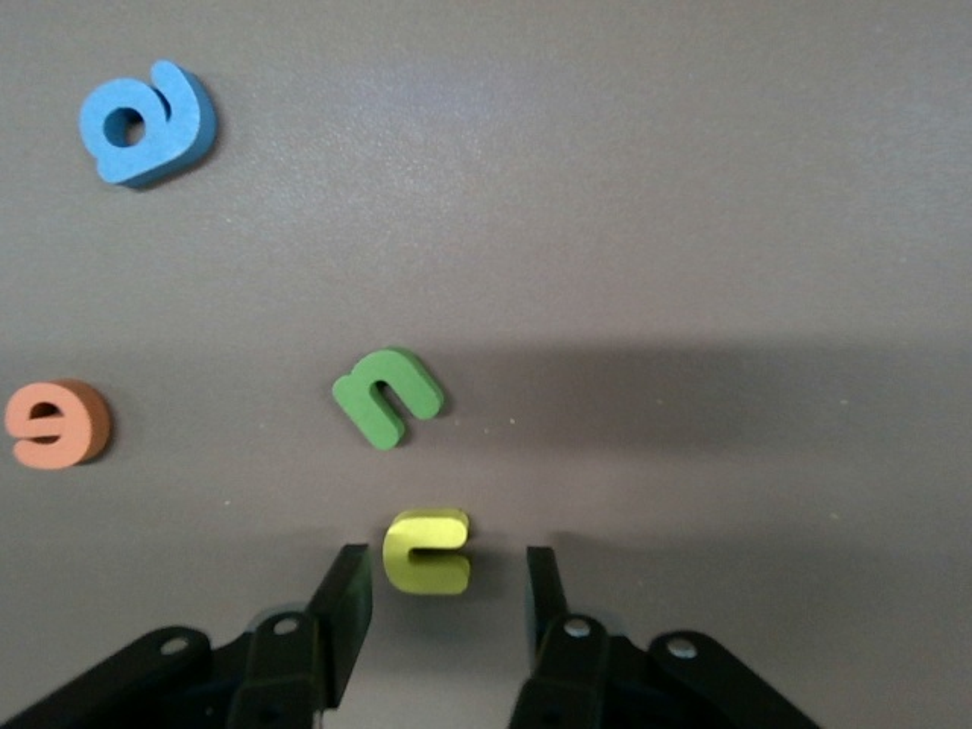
Question: Roughly how long would you say the blue letter seen at 149,122 is?
Answer: 35mm.

Question: How much distance separates the camera from the green u-shaped letter seen at 365,398?
Answer: 161mm.

